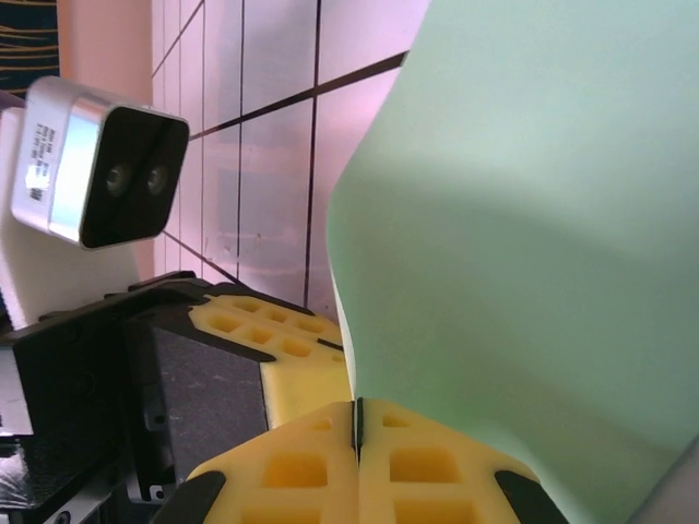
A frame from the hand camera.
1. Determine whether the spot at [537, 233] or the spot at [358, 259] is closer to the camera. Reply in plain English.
Should be the spot at [537, 233].
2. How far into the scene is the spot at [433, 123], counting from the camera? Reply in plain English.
It's 11.6 cm away.
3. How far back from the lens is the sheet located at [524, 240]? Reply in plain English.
About 9.2 cm from the camera.
